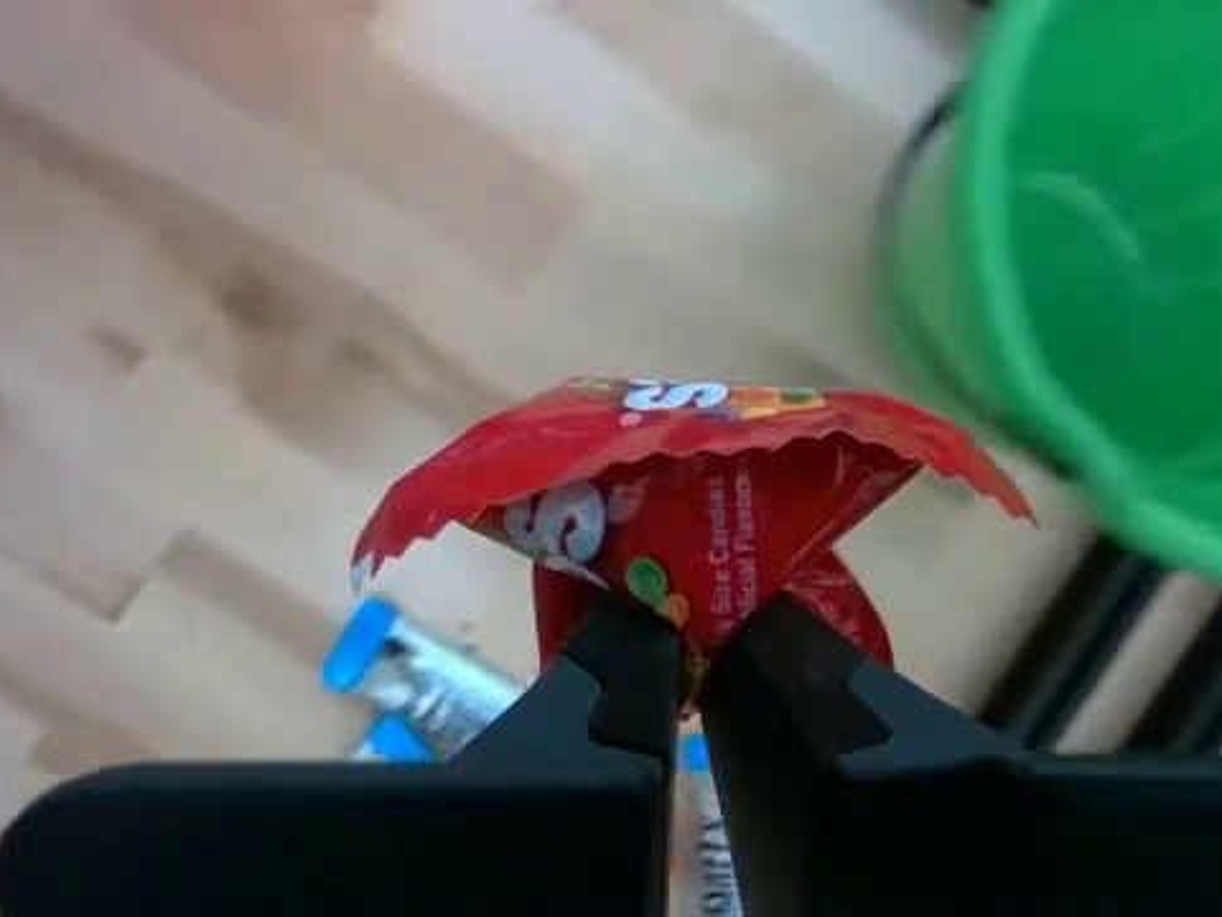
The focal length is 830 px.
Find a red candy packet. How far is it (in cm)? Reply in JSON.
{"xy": [675, 492], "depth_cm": 9.2}
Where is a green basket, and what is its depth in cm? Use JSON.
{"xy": [1164, 266], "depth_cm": 29.2}
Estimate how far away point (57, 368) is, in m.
0.287
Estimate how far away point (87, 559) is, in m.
0.289
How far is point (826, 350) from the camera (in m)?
0.302
